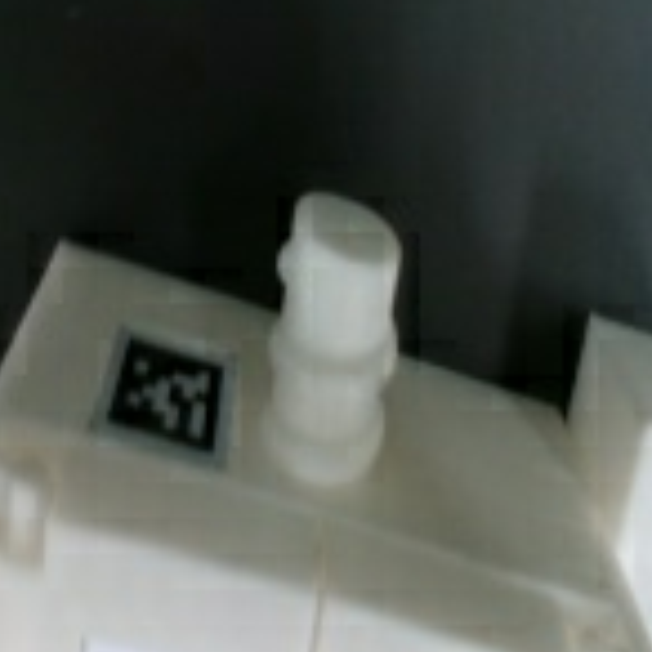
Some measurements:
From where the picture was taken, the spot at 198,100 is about 6.1 in away.
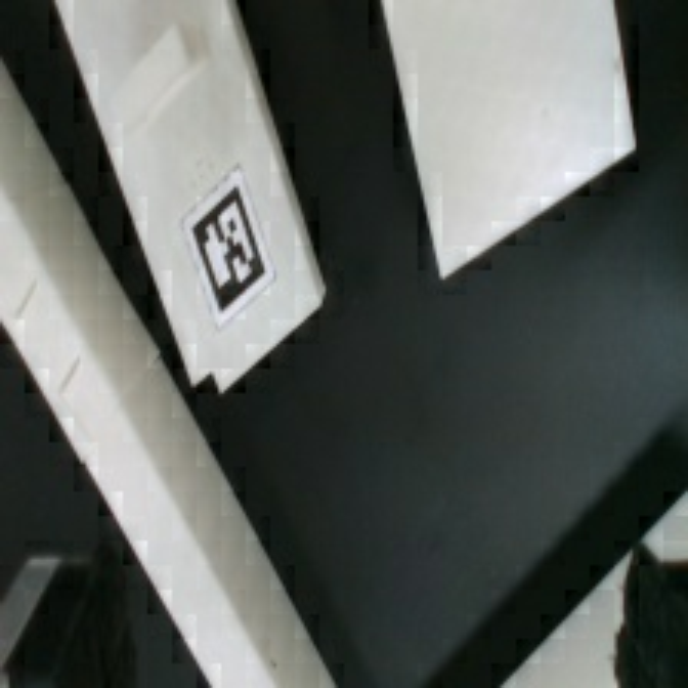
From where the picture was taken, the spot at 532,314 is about 7.1 in away.
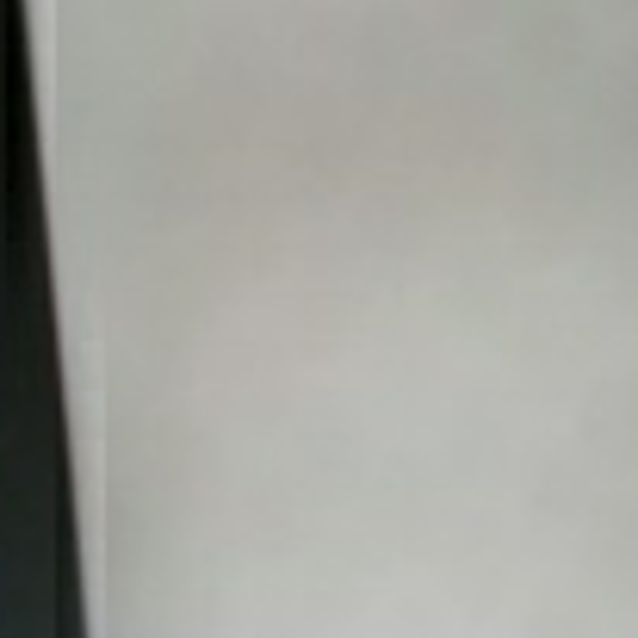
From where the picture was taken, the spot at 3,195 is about 4.2 in away.
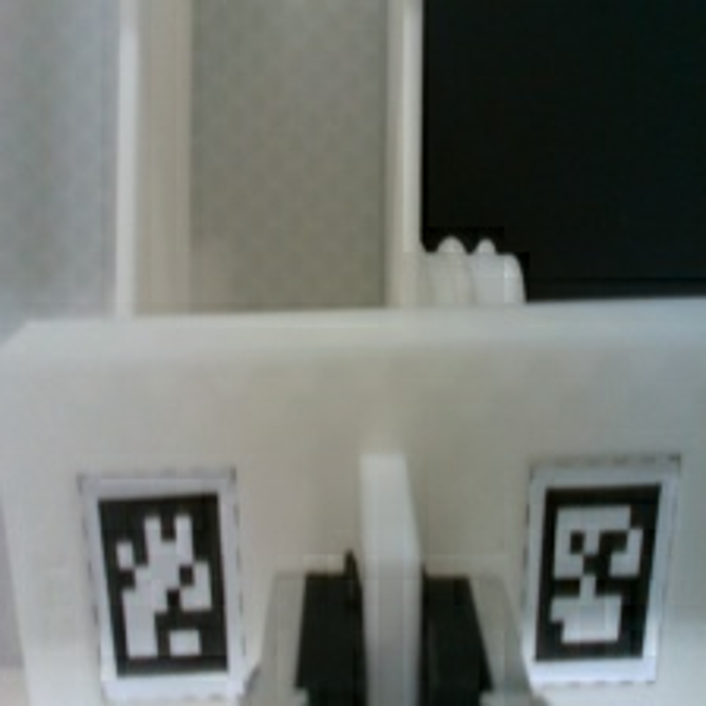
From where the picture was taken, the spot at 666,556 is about 3.2 in away.
